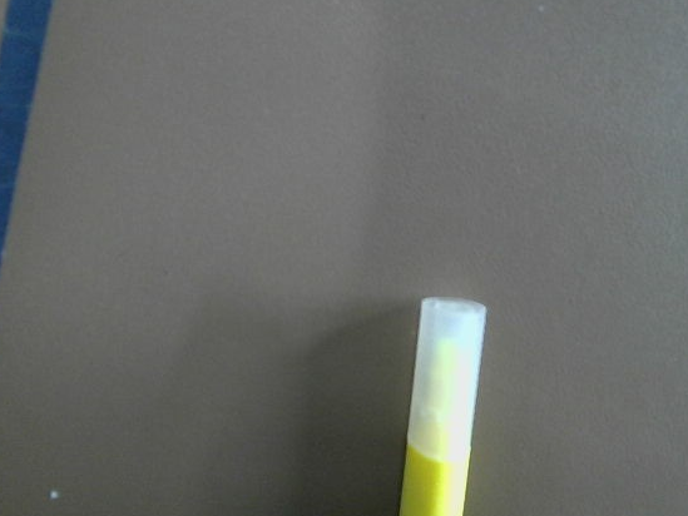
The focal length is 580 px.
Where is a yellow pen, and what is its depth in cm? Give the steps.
Position in the image: (451, 322)
Opposite edges: (410, 414), (472, 421)
Span in pixels = sqrt((472 - 410)**2 + (421 - 414)**2) = 62 px
Actual span ~ 1.5 cm
Distance from the camera = focal length * actual span / span in pixels = 580 * 1.5 / 62 = 14.0 cm
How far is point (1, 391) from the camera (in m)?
0.145
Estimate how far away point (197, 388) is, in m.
0.146
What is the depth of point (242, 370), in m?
0.146
